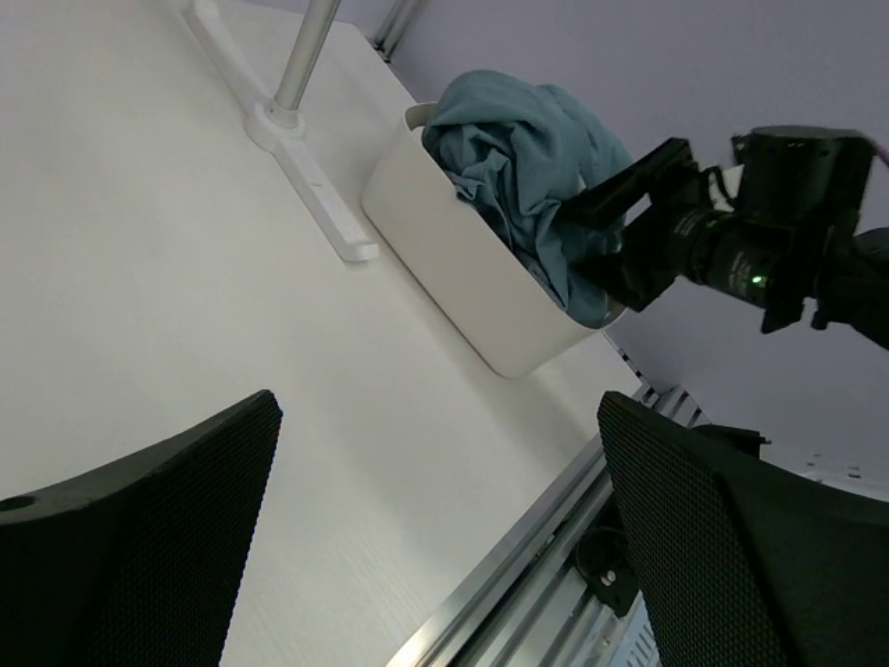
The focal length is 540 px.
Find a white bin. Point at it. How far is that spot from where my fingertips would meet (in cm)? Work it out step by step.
Where the fingertips would meet: pixel (439, 408), depth ≈ 14.9 cm
White bin: pixel (495, 302), depth ≈ 51.6 cm
Forward = object depth − fingertip depth = 51.6 − 14.9 = 36.7 cm
Right of the fingertips ≈ 4.8 cm
Down from the fingertips ≈ -5.4 cm
Straight-line distance = √(forward² + right² + down²) = √(36.7² + 4.8² + (-5.4)²) = 37.4 cm
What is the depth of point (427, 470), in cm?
44.7
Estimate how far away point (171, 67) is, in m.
0.543
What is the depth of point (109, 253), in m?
0.391
